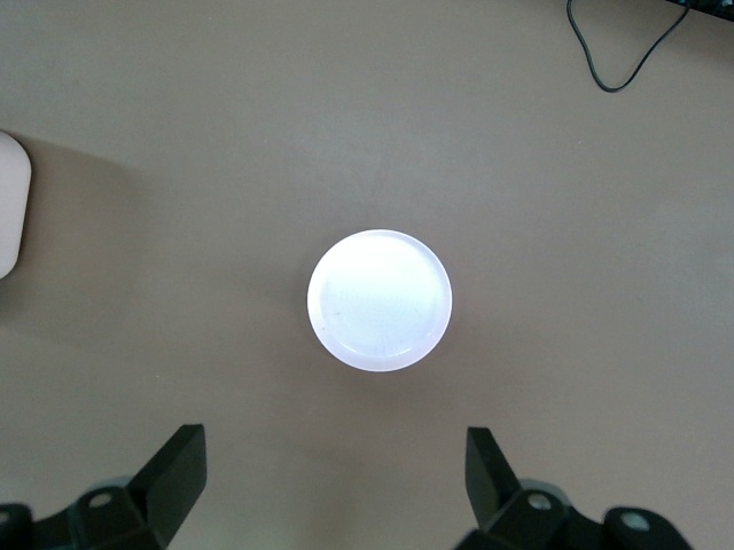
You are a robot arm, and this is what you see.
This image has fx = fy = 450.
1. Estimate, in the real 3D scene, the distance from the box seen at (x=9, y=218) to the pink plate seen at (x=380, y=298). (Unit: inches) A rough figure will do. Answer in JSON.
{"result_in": 19}
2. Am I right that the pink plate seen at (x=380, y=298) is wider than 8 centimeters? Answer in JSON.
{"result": true}
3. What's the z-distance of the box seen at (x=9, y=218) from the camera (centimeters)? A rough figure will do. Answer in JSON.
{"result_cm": 55}
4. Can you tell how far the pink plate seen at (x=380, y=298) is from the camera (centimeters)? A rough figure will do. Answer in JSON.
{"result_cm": 59}
